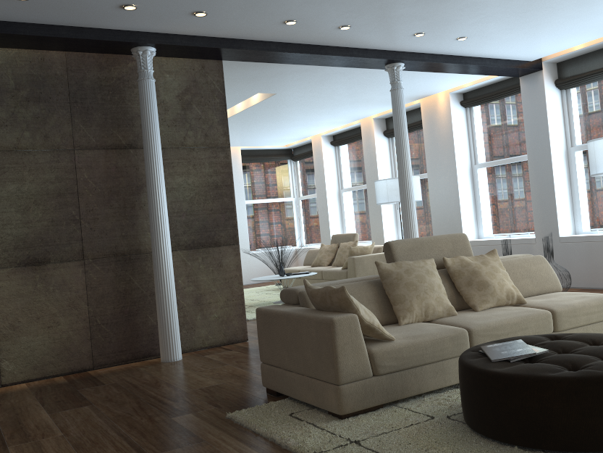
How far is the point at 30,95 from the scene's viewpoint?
18.7 feet

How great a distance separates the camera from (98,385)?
517 centimetres

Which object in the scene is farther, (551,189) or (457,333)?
(551,189)

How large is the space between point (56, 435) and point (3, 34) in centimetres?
327

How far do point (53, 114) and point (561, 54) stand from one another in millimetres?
6153

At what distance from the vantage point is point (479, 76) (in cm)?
896

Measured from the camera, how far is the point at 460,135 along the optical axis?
10.0 m

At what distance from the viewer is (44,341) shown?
5.67 metres

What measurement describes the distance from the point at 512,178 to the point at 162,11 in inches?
237

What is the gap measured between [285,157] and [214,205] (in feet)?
27.9

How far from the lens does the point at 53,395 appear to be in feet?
16.4

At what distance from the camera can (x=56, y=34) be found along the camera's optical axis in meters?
5.43

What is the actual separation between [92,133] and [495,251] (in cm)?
373

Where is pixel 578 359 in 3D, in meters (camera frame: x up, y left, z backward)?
(-0.62, -1.29, -2.97)

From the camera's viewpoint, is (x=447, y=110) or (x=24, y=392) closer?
(x=24, y=392)

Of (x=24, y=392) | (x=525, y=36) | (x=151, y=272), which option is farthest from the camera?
(x=525, y=36)

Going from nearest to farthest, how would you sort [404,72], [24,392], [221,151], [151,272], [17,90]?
[24,392] < [17,90] < [151,272] < [221,151] < [404,72]

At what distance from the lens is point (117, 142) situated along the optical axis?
6.06 metres

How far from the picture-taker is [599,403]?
2689mm

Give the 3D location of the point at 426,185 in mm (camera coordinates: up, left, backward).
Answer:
(706, -2169, -11128)

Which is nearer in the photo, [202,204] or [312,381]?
[312,381]

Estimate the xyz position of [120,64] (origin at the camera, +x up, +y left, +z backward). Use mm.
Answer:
(1540, 1717, -6115)

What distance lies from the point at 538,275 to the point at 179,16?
3696mm
